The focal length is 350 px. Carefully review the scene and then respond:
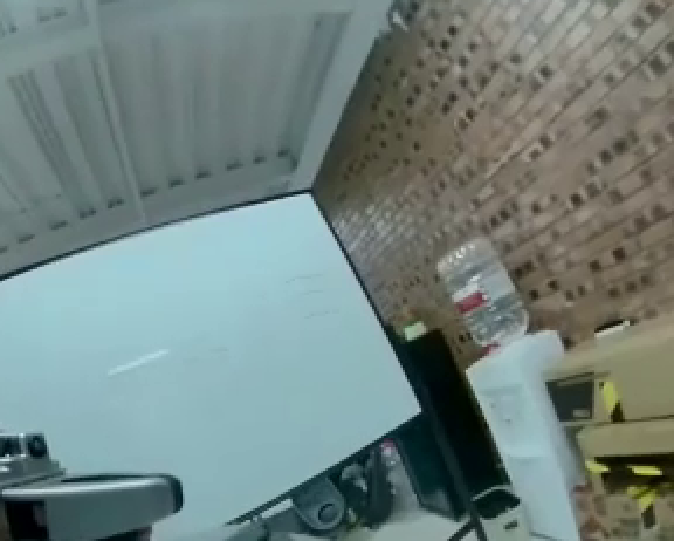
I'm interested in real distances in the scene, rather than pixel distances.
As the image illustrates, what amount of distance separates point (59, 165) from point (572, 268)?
2748mm

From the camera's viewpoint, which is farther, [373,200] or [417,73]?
[373,200]

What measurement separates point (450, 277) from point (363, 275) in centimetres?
117.4

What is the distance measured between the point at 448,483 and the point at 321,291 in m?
1.44

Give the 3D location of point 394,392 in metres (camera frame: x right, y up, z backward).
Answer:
(0.193, -0.383, -1.097)

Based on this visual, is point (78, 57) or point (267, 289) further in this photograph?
point (78, 57)

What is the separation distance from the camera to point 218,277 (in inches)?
40.09

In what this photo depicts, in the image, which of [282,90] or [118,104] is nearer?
[118,104]

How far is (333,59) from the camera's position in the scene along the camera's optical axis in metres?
2.09

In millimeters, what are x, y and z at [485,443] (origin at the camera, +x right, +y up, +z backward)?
(896, -956, -1862)

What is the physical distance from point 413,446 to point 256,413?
1.43 meters

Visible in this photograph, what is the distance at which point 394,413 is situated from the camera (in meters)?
1.06

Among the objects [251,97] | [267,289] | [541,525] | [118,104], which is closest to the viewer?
[267,289]

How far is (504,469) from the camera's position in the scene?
5.959 ft

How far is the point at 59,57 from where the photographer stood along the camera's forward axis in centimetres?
114.1

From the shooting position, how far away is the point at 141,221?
246.8 centimetres

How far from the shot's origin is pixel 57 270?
2.682 feet

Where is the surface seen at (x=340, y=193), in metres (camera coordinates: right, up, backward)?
(0.031, 0.547, -2.542)

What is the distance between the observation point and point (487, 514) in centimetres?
129.5

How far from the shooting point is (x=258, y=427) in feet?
2.85

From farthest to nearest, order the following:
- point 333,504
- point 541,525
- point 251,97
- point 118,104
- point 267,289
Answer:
point 251,97
point 333,504
point 118,104
point 541,525
point 267,289

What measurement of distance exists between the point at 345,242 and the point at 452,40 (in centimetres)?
154.9

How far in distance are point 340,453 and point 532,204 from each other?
1.21 m
